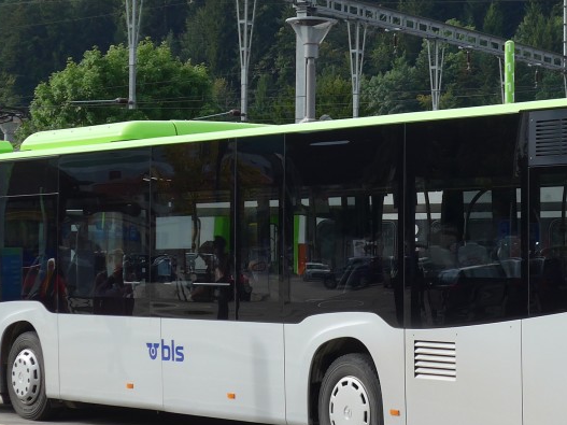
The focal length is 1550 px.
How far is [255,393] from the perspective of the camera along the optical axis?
13.4m

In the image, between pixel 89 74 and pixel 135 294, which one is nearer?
pixel 135 294

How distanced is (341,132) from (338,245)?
3.01 ft

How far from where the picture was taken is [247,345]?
1350cm

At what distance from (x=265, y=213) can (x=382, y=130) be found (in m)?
1.64

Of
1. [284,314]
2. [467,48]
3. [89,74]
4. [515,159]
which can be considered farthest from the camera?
[89,74]

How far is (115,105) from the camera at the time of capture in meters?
75.7

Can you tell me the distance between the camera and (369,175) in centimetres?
1224

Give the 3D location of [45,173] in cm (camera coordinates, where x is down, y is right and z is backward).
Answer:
(-41, -248, -1648)

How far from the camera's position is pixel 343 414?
12.5 m

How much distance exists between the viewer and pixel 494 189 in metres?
11.1

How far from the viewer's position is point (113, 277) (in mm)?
15338

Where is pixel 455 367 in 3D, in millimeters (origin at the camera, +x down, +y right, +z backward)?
(1140, 1264, -11367)

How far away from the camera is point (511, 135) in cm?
1106

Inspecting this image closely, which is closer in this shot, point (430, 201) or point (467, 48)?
point (430, 201)

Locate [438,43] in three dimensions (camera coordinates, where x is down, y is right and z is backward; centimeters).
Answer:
(-443, 405, -4044)

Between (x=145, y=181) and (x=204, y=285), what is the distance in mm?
1423

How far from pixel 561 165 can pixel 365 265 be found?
2112mm

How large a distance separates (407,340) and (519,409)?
4.03ft

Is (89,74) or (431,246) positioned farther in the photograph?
(89,74)

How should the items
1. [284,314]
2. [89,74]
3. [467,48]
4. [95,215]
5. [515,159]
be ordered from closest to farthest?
[515,159]
[284,314]
[95,215]
[467,48]
[89,74]

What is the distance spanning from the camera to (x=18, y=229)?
16843mm

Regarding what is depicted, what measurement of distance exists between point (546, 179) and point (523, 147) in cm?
31
